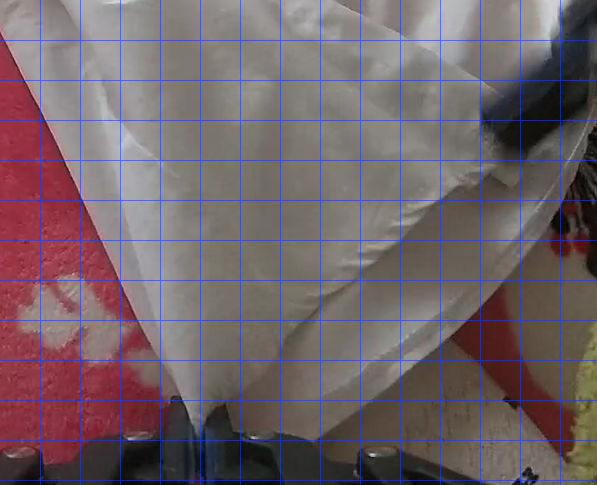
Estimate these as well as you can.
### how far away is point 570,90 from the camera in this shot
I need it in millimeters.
185

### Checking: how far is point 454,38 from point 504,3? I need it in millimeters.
69

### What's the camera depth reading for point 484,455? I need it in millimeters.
159

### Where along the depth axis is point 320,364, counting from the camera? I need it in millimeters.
158

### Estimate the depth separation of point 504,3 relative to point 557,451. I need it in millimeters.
127

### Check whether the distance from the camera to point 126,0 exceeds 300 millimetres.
nope

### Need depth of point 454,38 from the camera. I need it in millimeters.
254

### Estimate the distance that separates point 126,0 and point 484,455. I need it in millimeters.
203

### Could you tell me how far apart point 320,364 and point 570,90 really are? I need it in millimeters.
138

